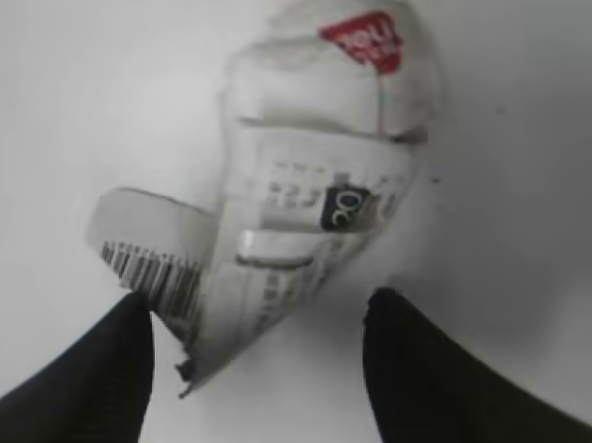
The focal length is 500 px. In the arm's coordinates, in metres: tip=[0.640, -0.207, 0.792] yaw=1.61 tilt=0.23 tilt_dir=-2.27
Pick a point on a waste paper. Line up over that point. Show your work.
Waste paper: at (294, 183)
Spot straight below the gripper: (263, 323)
Gap right in the picture ≈ 0.007 m
Gap up in the picture ≈ 0.035 m
Picture right, in the arm's axes = (cos(yaw), sin(yaw)) = (cos(1.61), sin(1.61)) = (-0.039, 0.999)
Picture up, in the arm's axes = (-sin(yaw), cos(yaw)) = (-0.999, -0.039)
Move = gap right * picture right + gap up * picture up = 0.007 * (-0.039, 0.999) + 0.035 * (-0.999, -0.039) = (-0.035, 0.006) m
Target = tip + move = (0.640, -0.207) + (-0.035, 0.006) = (0.605, -0.201) m
Length of the move = sqrt((-0.035)^2 + 0.006^2) = 0.036 m
Lined up to begin with (within 0.02 m)? 0.036 >= 0.02, so no
